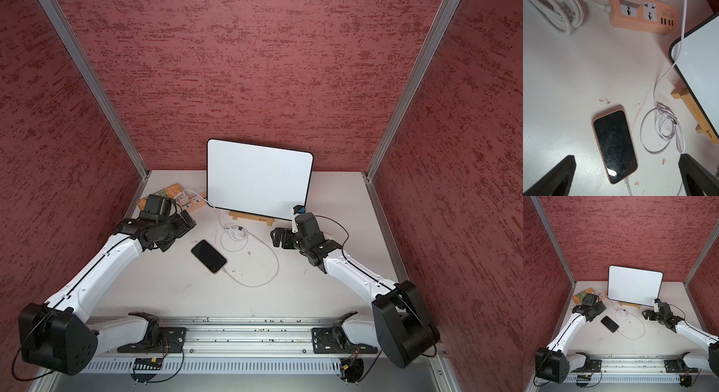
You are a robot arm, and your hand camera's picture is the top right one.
How far must the end effector travel sideways and vertically to aim directly at the peach power strip located at (641, 18)? (in metres) Number only. Use signs: + is right and up.
Answer: 0.029, 0.121
What's the approach distance from the fingertips to the peach power strip located at (641, 18)? (in metres) Number only.
Answer: 0.208
